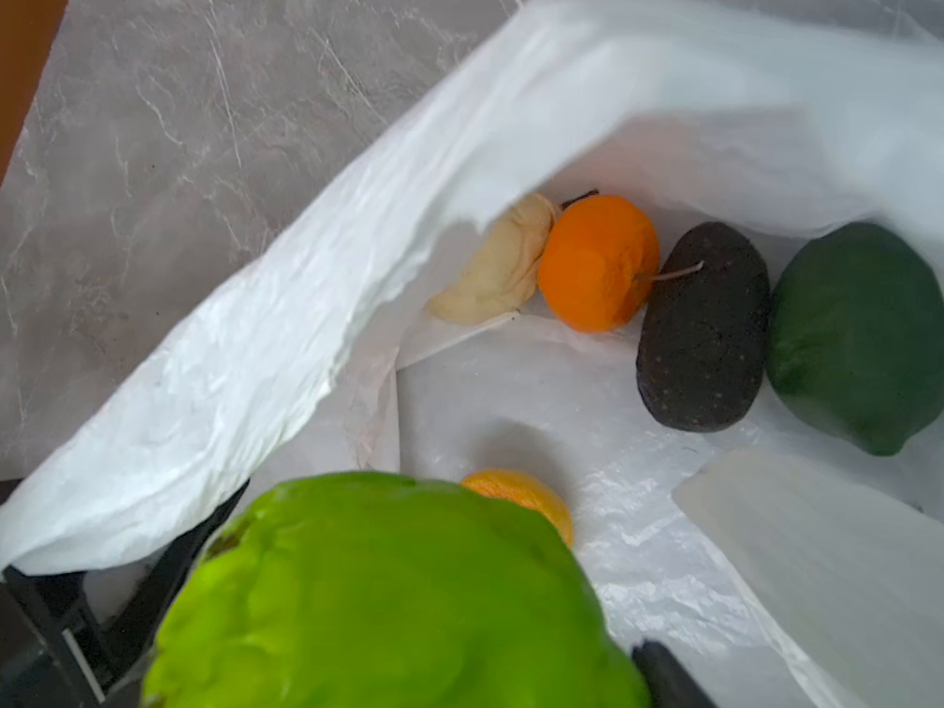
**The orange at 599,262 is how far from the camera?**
29.0 cm

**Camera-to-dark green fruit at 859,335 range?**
23.8 cm

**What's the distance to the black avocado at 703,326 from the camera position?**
26.9 cm

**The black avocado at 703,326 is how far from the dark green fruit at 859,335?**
5.4 cm

